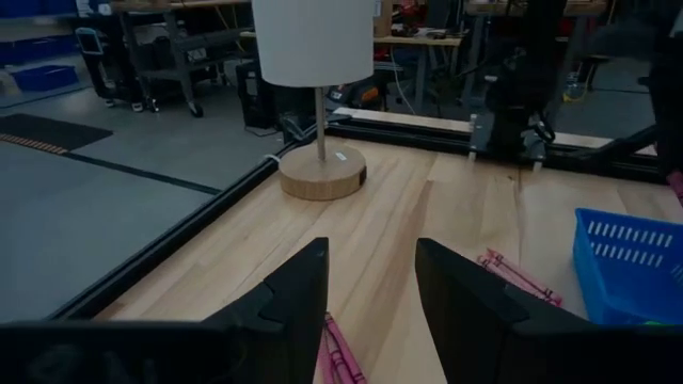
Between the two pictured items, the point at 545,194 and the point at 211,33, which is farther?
the point at 211,33

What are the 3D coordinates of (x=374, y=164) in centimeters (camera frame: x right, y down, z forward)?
(5.3, -5.3, 61.1)

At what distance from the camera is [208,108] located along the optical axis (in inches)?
142.41

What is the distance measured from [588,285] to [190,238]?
0.447 metres

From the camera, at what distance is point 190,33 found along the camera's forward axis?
3.449m

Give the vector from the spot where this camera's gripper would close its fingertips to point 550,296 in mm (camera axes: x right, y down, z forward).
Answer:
(197, 82, 234)

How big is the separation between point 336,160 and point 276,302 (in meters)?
0.493

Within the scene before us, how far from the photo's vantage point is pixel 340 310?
1.123ft

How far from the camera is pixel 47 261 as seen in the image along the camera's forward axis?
166.1 cm

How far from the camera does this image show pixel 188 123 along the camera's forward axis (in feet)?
10.708

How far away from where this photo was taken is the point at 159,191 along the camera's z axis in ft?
7.224

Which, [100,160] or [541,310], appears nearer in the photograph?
[541,310]

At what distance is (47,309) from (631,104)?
4.563m

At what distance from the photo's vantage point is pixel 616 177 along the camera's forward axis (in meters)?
0.553

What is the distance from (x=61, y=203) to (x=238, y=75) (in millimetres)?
1544

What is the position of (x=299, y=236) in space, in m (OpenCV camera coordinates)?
(-0.057, 0.053, 0.444)

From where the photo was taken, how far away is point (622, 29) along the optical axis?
241mm

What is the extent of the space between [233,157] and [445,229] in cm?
239.1

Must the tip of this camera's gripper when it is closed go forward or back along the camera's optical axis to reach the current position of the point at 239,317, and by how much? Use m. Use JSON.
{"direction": "back", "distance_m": 0.050}

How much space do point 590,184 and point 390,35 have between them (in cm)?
244.1

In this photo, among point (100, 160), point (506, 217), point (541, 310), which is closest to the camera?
point (541, 310)

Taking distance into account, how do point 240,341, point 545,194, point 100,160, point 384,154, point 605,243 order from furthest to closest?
1. point 100,160
2. point 384,154
3. point 545,194
4. point 605,243
5. point 240,341

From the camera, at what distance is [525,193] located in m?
0.521

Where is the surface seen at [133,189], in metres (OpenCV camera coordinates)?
(-1.367, -0.037, 2.236)

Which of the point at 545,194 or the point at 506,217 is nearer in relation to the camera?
the point at 506,217

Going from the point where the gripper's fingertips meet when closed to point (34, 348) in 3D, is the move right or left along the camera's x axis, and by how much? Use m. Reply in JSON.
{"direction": "left", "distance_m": 0.041}

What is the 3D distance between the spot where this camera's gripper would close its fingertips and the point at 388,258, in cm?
30.3
